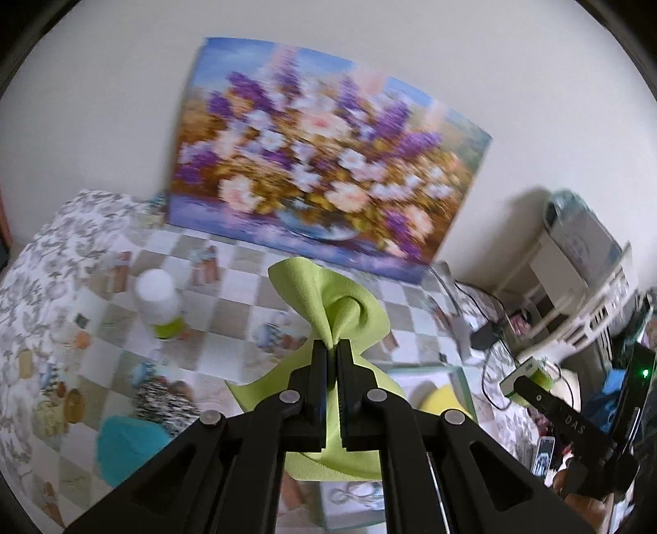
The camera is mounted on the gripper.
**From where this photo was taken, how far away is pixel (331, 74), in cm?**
About 32.2 cm.

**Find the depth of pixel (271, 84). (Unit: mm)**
About 325 mm.

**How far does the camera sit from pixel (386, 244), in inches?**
About 20.3 in.

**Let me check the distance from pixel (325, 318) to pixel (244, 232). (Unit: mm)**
About 415 mm.

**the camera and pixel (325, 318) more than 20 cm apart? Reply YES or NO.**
NO.

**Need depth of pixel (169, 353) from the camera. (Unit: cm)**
About 29.7 cm.

